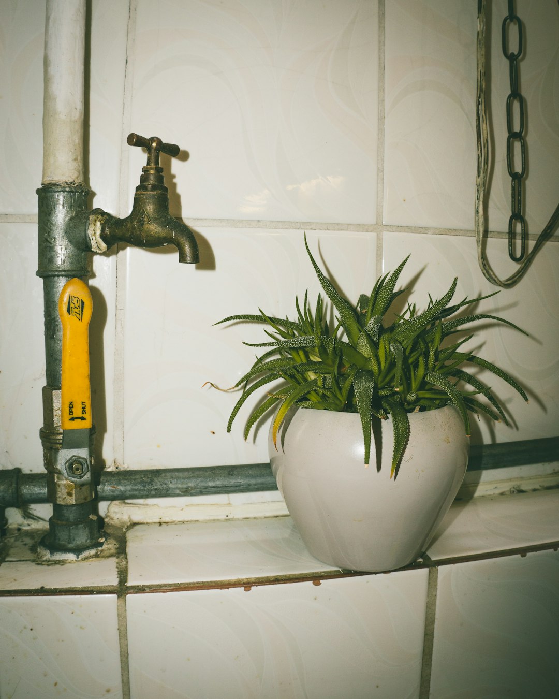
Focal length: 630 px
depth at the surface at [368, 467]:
392 millimetres
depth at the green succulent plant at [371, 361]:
416 millimetres
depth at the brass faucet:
431 millimetres
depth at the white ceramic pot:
394 millimetres
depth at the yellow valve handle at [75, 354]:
434 millimetres
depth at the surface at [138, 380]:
509 millimetres
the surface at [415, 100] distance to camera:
543 millimetres
